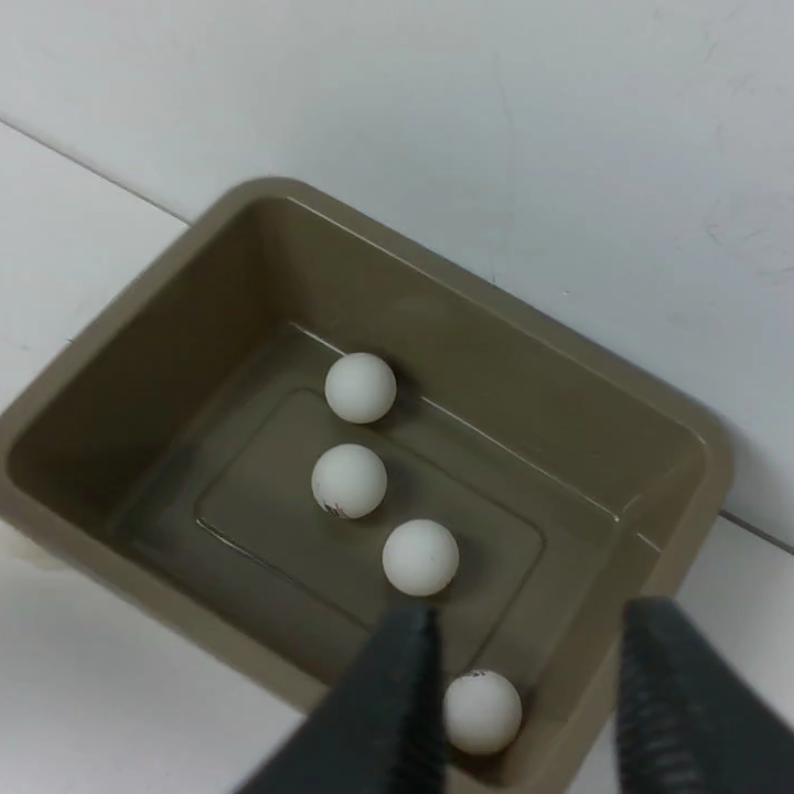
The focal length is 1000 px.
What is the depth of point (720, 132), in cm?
38.3
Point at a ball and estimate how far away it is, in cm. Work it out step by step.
Location: (360, 387)
Opposite edges: (324, 388), (396, 388)
Size in pixels = 396 − 324 = 72 px
Actual size ≈ 4.0 cm
Distance = focal length × actual size / size in pixels = 1000 × 4.0 / 72 = 55.6 cm
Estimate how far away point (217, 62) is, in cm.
49.5
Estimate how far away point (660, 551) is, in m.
0.48
